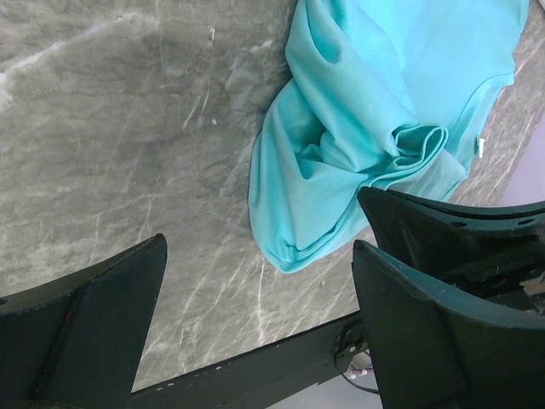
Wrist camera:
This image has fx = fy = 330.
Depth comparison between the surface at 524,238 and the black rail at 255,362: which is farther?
The black rail at 255,362 is the more distant one.
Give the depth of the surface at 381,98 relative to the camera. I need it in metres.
0.200 metres, roughly.
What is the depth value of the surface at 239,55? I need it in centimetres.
I'd estimate 22.5 centimetres.
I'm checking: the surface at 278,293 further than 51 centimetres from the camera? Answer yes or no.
No.
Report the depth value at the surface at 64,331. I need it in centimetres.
Roughly 7.8 centimetres.
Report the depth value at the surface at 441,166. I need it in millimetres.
Close to 362 millimetres.
